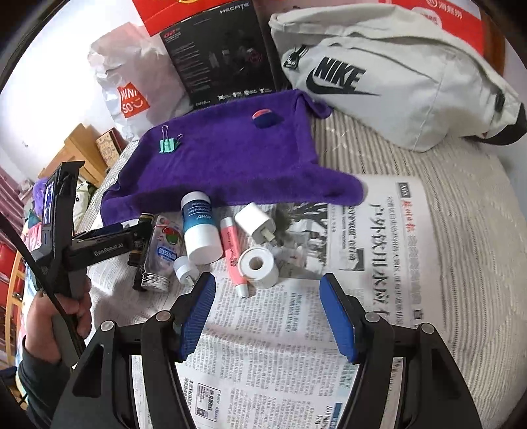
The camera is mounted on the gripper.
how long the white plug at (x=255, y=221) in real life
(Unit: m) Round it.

0.04 m.

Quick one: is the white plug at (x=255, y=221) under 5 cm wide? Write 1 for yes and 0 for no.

1

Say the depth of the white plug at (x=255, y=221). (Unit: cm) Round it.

19 cm.

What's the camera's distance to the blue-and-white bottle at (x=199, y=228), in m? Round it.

0.19 m.

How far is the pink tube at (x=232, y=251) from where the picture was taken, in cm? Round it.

19 cm.

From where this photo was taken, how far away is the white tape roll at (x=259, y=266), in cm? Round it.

17 cm.

